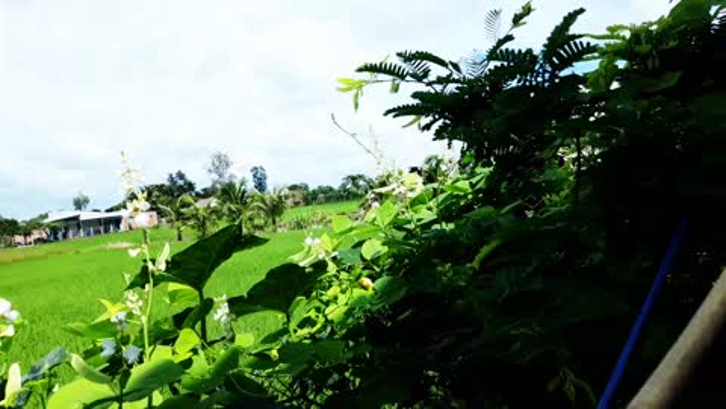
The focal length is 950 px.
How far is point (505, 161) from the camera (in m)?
1.677
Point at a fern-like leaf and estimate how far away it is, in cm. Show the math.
Position in the image: (560, 35)
Endpoints: (543, 58), (581, 8)
Size in the image = √((581 − 543)² + (58 − 8)²) = 63 px
Real size ≈ 11.0 cm
Distance = focal length × real size / size in the image = 950 × 11.0 / 63 = 165.9 cm
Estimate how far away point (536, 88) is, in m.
1.663
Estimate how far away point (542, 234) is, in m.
1.667
